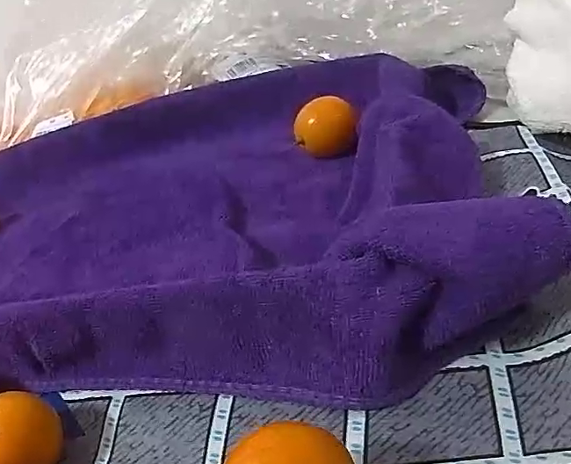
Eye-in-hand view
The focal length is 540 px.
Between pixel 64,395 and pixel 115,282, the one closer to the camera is pixel 64,395.
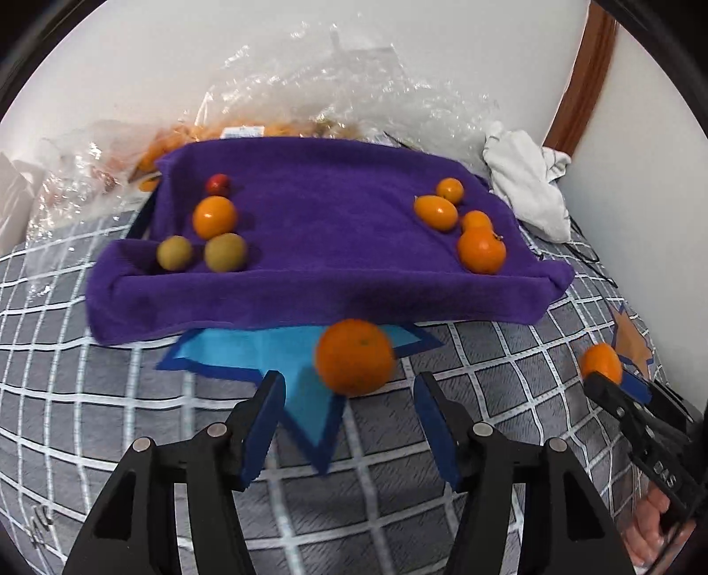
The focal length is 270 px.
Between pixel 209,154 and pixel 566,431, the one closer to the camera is pixel 566,431.
